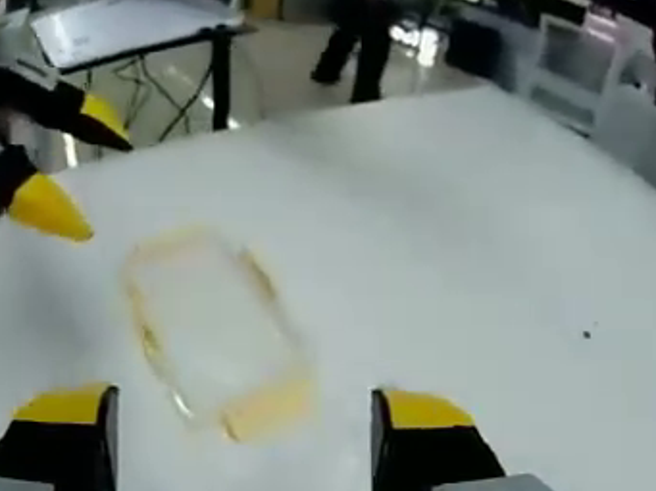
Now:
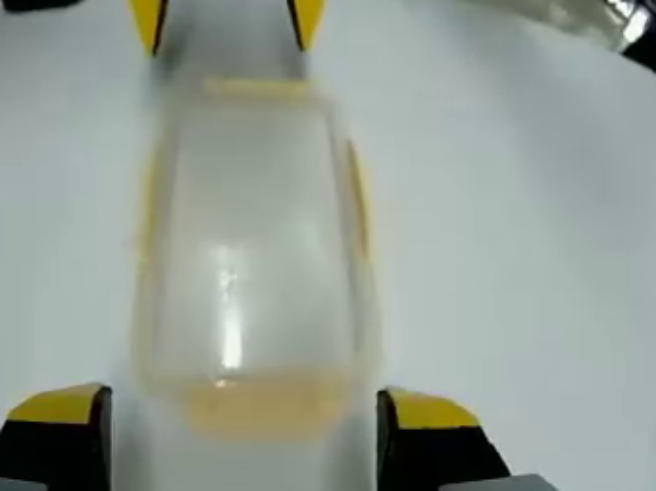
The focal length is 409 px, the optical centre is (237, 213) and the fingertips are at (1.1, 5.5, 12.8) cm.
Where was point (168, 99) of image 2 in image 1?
[113, 268]
